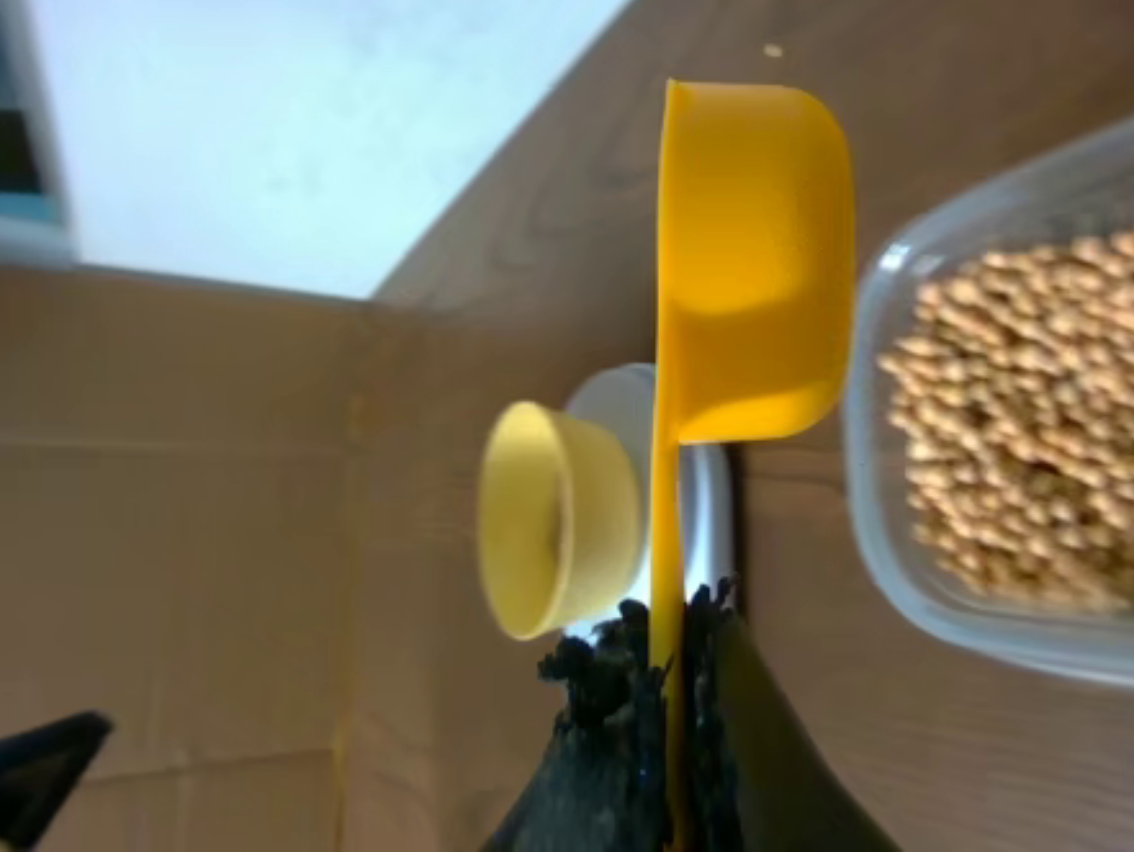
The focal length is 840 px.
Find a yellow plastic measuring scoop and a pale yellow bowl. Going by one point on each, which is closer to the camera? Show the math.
Yellow plastic measuring scoop: pixel (752, 160), depth: about 13.0 cm
Pale yellow bowl: pixel (536, 503), depth: about 48.2 cm
Depths: 13.0 < 48.2
Closer to the camera: yellow plastic measuring scoop
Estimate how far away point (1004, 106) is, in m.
0.30
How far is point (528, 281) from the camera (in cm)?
67.0
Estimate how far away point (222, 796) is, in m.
1.01
